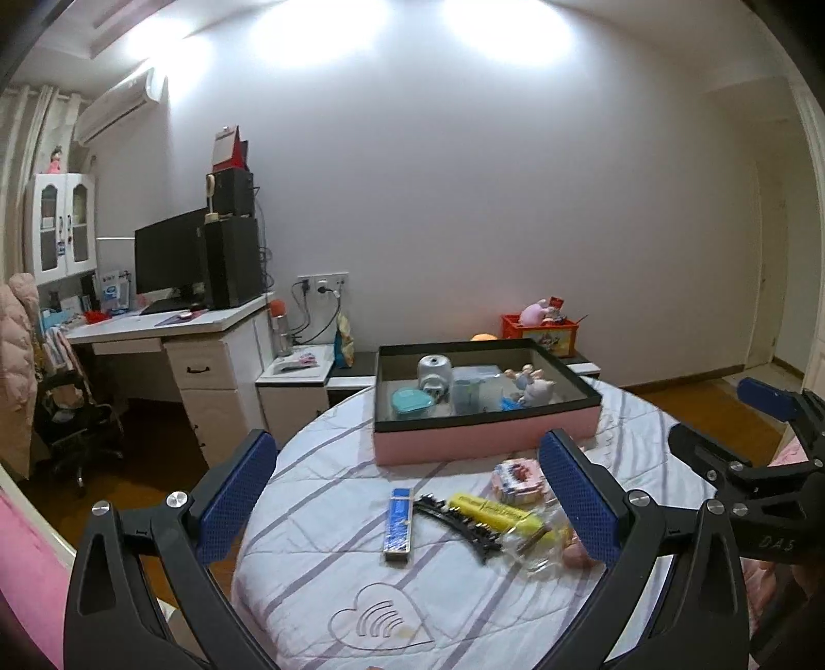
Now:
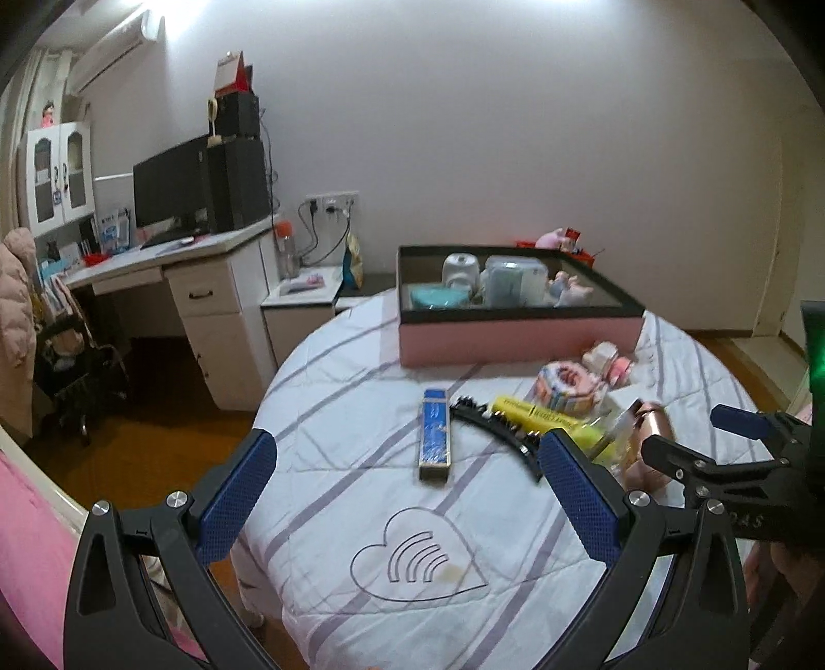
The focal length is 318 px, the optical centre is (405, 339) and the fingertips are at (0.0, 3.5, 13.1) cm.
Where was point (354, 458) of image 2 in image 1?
[334, 544]
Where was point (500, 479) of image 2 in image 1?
[451, 562]
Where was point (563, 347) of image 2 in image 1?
[522, 441]
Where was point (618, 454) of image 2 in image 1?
[557, 537]
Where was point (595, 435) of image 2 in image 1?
[537, 524]
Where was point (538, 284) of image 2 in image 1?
[496, 391]
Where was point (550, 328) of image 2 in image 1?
[509, 427]
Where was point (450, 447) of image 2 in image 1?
[410, 537]
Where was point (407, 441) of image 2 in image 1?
[376, 531]
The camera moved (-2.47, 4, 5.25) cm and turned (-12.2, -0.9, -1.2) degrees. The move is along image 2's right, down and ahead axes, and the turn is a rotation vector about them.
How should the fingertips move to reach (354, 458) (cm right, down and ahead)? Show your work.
Match in image 1: (334, 544)
Lens distortion: too large to triangulate
Depth ≈ 20.4 cm
Right of the camera ≈ -3.5 cm
Down from the camera ≈ 8.1 cm
Offset = (right, down, depth) - fingertips = (-3.5, 8.1, 20.4) - (0.0, 3.5, 13.1) = (-3.5, 4.6, 7.3) cm
Between the fingers? no
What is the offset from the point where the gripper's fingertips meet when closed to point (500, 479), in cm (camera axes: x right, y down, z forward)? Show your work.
Match in image 1: (451, 562)
Lens distortion: large, but it mostly cancels out here
Without the rotation = (451, 562) rotated by (12.2, 0.9, 1.2) degrees = (447, 474)
Disparity in x = 447 - 500 = -53 px
Pixels from centre = 447 - 405 = 42 px
Depth = (focal length × move right - pixels from centre × move ahead) / disparity = (318 × (-2.47) - 42 × 5.25) / (-53) = (-785.46 - 220.5) / (-53) = -1005.96 / (-53) = 19.0 cm
Right of the camera ≈ 6.3 cm
Down from the camera ≈ 9.2 cm
Offset = (right, down, depth) - fingertips = (6.3, 9.2, 19.0) - (0.0, 3.5, 13.1) = (6.3, 5.7, 5.9) cm
Between the fingers? no
